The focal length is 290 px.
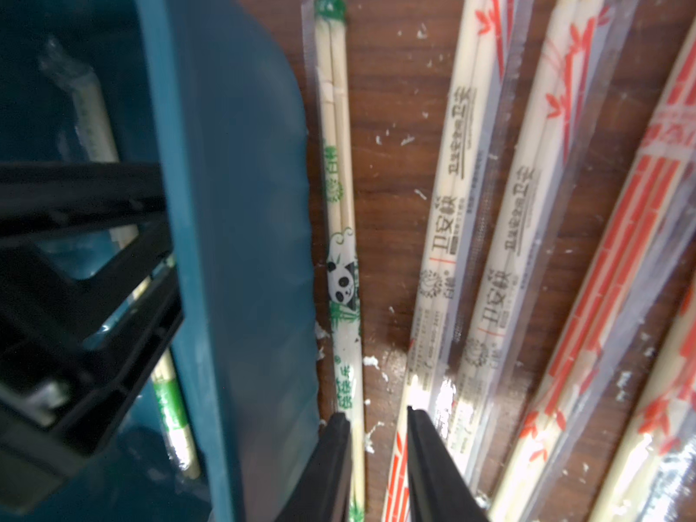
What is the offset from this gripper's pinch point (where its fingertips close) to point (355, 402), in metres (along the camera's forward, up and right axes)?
(0.035, -0.006, -0.006)

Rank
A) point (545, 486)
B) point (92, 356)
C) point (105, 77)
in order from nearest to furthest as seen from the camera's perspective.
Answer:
1. point (92, 356)
2. point (545, 486)
3. point (105, 77)

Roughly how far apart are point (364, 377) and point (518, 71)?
0.12m

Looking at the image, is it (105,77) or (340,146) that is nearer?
(340,146)

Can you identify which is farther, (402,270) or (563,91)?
(402,270)

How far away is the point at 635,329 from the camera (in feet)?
0.29

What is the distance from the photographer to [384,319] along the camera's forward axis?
0.399 feet

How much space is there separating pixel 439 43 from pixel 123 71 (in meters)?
0.13

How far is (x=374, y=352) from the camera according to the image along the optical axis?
0.13 metres

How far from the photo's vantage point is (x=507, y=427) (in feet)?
0.36

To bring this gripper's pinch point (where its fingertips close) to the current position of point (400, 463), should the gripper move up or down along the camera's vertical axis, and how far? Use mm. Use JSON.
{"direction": "down", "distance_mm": 32}

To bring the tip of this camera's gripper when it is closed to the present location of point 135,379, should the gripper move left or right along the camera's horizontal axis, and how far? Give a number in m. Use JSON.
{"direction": "left", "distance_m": 0.070}

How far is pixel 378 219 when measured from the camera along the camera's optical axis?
116 mm

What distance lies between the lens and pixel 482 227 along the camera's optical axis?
0.10 metres

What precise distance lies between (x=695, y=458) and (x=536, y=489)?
4.9 centimetres

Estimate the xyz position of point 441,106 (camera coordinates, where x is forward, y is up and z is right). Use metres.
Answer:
(0.101, 0.050, 0.033)

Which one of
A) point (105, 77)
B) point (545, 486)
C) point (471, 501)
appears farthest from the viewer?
point (105, 77)

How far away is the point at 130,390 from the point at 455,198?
0.371ft

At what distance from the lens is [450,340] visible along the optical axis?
0.365ft

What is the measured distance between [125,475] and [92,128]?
0.590 ft

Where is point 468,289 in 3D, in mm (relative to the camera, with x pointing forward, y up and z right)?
(107, -10, 45)

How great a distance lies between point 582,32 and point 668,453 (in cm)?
12.4

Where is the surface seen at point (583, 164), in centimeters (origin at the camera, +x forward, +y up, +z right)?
(8.7, 2.8, 7.3)

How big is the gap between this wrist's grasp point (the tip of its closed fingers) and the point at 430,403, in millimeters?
33

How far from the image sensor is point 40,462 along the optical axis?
71 millimetres

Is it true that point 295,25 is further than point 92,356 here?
Yes

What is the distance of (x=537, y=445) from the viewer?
0.10m
